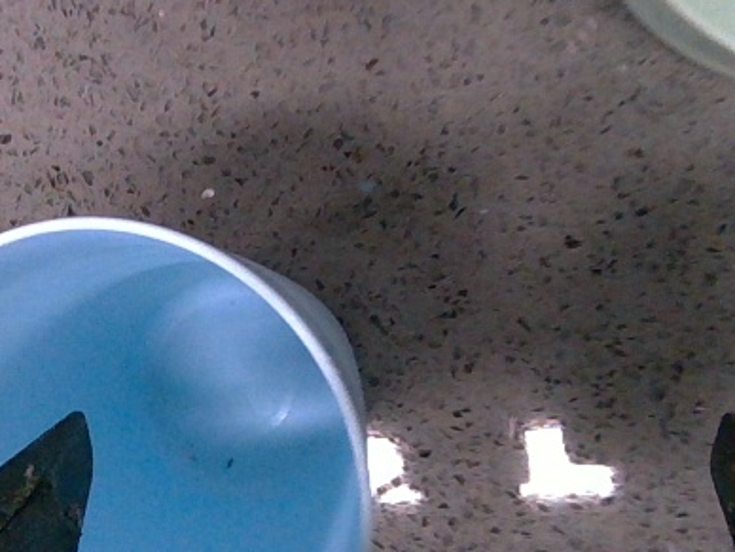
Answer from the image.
pixel (540, 370)–pixel (71, 478) distance (centimeters) = 11.1
nearer item, pixel (681, 126) vs pixel (71, 478) = pixel (71, 478)
depth at pixel (540, 370) (centimeters) = 17.3
distance from pixel (440, 36) to pixel (482, 10) (centimeters) = 1.1
true distance pixel (394, 200) to pixel (135, 202) (centimeters) = 6.3
depth at pixel (135, 202) (centimeters) = 17.9
pixel (482, 10) z-depth (centimeters) = 17.1
pixel (440, 36) distance to camera (centimeters) = 17.2
